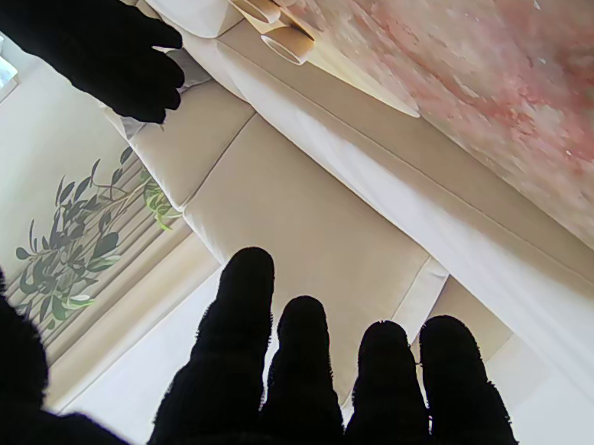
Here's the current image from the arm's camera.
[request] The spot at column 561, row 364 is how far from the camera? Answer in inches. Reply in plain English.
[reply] Somewhere near 18 in.
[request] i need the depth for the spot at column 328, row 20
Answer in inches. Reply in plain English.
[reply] Roughly 24 in.
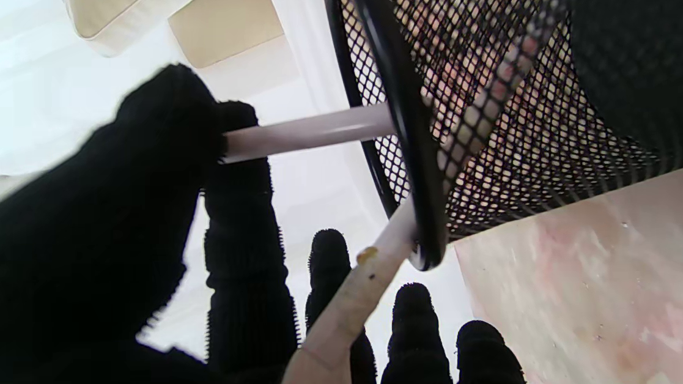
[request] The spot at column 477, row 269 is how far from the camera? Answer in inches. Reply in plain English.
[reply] Somewhere near 15 in.
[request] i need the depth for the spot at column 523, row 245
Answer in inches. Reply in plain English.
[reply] Roughly 10 in.
